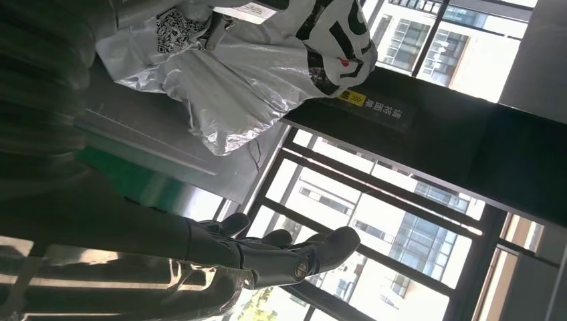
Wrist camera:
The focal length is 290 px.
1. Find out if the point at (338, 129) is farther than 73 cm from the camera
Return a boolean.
false
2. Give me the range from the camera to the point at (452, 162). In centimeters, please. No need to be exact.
approx. 41 cm
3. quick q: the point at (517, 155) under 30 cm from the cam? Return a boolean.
false
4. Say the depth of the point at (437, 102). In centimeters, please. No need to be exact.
approx. 44 cm
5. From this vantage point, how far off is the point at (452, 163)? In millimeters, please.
approx. 414 mm
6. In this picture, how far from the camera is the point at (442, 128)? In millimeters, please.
approx. 425 mm
